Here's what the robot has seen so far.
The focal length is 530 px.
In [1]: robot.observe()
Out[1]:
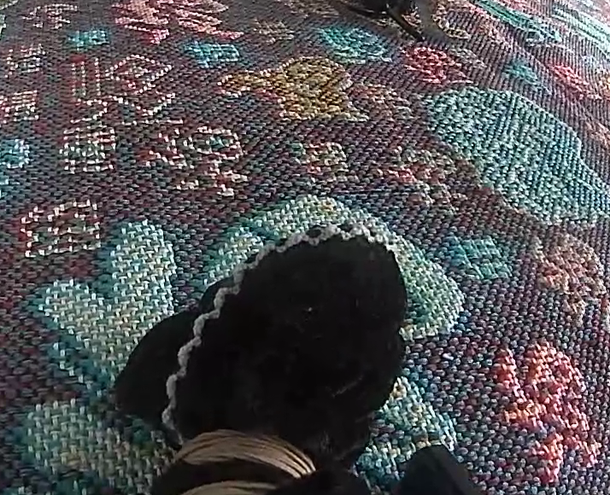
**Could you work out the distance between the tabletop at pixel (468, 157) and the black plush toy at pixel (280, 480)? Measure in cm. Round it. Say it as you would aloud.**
sixteen centimetres

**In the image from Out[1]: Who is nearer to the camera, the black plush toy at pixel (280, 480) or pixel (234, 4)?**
the black plush toy at pixel (280, 480)

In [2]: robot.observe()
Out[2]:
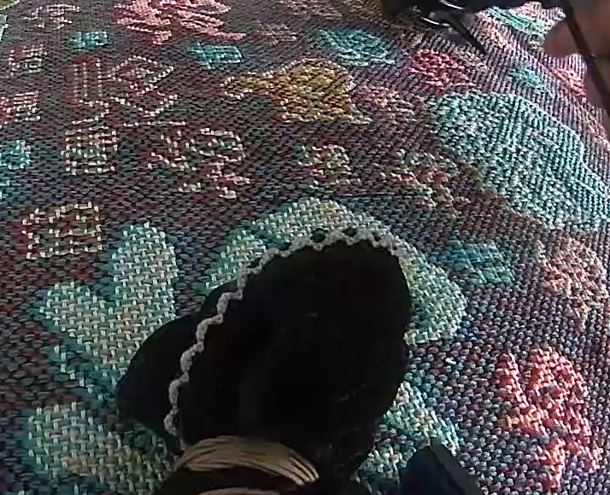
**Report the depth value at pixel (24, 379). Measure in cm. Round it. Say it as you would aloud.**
eleven centimetres

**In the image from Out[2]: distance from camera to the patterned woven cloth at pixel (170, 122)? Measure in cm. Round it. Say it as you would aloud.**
eighteen centimetres

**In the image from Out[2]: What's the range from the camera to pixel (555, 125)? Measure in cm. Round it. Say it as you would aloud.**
twenty-four centimetres

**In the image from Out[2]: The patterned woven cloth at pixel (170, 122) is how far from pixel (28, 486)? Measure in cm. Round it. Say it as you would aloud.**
thirteen centimetres

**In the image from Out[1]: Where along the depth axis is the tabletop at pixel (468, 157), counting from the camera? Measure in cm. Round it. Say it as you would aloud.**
twenty centimetres

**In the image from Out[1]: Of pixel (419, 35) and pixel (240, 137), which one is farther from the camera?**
pixel (419, 35)

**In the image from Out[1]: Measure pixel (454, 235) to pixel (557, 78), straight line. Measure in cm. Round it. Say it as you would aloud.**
nineteen centimetres

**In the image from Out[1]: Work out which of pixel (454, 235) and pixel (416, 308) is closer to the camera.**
pixel (416, 308)

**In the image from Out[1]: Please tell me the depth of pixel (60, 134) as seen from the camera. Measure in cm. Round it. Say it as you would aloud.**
seventeen centimetres

